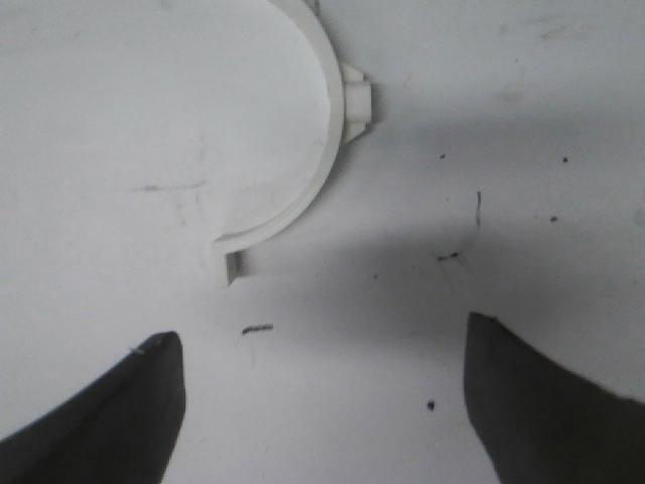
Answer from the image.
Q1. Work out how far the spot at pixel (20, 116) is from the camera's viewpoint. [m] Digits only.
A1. 0.233

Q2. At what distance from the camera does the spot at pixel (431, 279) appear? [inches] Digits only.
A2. 9.6

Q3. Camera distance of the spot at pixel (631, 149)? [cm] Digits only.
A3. 23.5

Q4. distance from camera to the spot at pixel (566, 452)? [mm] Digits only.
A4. 76

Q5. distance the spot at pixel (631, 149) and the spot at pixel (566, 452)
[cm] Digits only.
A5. 20.6

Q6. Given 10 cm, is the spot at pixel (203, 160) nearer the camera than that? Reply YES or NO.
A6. NO

